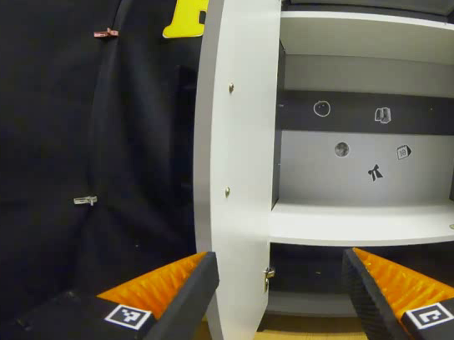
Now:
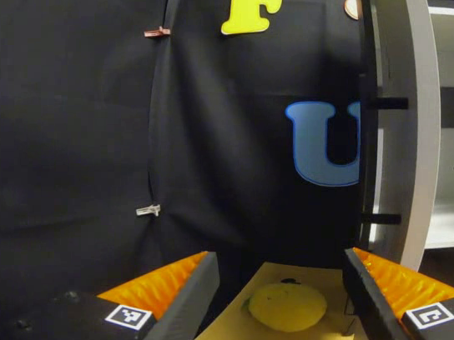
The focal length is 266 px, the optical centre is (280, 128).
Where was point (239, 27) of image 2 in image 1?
[178, 31]
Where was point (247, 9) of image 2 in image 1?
[188, 15]
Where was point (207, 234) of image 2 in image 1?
[137, 225]
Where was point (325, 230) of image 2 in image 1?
hidden
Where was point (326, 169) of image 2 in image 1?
hidden
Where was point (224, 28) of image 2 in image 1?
[166, 32]
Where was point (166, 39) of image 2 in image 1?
[113, 40]
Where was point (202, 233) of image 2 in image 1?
[132, 224]
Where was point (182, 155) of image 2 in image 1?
[117, 152]
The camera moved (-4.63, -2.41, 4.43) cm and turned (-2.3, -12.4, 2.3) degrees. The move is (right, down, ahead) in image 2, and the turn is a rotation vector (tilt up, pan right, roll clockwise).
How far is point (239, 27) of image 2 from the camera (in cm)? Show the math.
Match in image 1: (178, 31)
Lens distortion: too large to triangulate
Depth by eye ≈ 94.6 cm
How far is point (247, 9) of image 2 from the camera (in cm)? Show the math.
Match in image 1: (188, 15)
Lens distortion: too large to triangulate
Depth by eye ≈ 94.7 cm
